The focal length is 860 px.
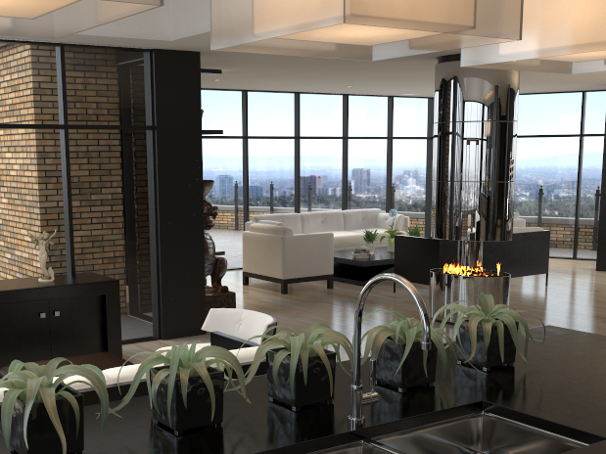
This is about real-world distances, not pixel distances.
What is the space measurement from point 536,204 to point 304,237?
5471 mm

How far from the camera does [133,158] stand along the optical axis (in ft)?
26.7

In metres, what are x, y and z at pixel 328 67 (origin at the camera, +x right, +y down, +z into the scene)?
(0.28, -1.79, 10.01)

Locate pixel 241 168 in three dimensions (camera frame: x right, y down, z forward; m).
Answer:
(-0.96, -0.89, 13.50)

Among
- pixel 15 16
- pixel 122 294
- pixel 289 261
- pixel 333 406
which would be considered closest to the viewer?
pixel 15 16

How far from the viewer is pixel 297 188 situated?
1412 centimetres

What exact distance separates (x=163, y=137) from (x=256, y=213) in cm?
560

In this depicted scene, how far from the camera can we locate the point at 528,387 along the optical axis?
8.67ft

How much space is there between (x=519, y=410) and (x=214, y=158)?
36.4 feet

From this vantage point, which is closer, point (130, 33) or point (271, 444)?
point (271, 444)

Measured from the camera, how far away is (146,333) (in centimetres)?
831

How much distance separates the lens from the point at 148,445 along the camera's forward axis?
6.86 feet

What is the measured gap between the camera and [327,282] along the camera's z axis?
37.9 feet

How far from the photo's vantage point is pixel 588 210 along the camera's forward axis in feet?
47.6

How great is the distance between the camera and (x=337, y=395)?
2.55 metres

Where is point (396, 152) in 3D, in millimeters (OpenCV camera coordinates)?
(1628, -1284, 15353)

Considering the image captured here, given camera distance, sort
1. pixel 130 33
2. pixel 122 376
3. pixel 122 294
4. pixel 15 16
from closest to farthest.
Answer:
1. pixel 15 16
2. pixel 122 376
3. pixel 130 33
4. pixel 122 294

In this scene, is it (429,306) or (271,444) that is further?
(429,306)

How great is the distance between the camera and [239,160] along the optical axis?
13.5 meters

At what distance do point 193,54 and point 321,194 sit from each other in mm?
6366

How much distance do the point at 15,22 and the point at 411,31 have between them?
94cm

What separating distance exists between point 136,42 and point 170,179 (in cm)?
131

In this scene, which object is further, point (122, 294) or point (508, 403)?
point (122, 294)
